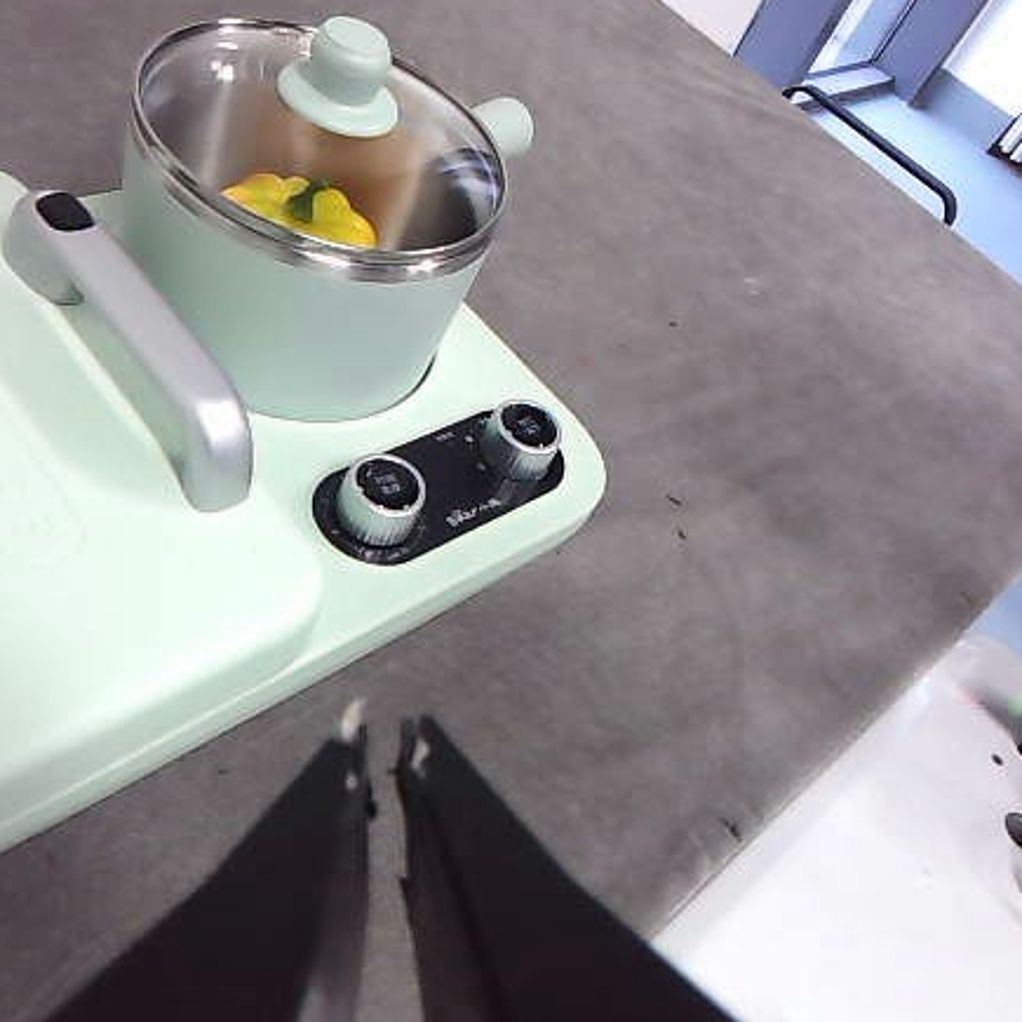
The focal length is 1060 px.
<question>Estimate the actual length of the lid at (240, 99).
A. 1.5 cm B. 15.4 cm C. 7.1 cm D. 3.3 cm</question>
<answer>B</answer>
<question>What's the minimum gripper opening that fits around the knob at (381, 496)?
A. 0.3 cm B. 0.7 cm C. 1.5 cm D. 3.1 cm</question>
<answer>D</answer>
